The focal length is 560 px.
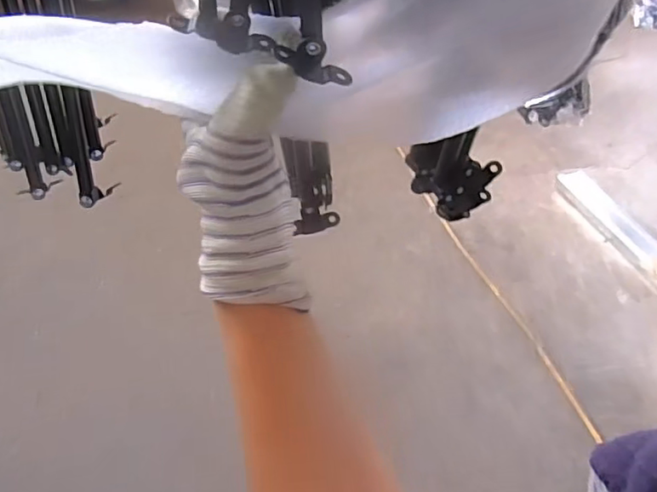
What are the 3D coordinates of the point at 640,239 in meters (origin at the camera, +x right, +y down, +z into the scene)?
(0.549, -0.020, 1.070)

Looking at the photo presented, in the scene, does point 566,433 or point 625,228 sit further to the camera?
point 625,228

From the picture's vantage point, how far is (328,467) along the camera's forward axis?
0.27 m

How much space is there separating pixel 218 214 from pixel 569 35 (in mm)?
174

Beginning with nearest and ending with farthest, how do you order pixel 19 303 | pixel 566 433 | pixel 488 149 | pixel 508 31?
pixel 508 31 → pixel 566 433 → pixel 19 303 → pixel 488 149

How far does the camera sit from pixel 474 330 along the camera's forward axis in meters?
0.97

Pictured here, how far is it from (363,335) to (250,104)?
0.76m

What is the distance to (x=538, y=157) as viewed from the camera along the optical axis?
50.17 inches

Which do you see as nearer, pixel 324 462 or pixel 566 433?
pixel 324 462

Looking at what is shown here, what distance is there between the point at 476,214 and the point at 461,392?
0.40 metres

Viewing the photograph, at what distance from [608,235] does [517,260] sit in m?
0.19

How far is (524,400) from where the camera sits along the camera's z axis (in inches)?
35.19

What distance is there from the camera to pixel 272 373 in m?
0.27

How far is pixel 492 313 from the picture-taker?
3.251ft

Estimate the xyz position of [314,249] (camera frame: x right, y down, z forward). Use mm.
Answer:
(-30, 2, 1026)

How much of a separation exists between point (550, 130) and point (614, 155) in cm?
13.6

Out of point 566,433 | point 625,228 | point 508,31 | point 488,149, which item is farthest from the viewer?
point 488,149

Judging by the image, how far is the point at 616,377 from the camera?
3.045 feet

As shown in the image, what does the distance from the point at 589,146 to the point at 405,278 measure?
0.57m

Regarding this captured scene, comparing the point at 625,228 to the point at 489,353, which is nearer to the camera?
the point at 489,353

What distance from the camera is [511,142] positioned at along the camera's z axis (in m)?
1.33

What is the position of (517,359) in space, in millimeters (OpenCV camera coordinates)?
(289, 170, 936)

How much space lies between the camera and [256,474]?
265mm
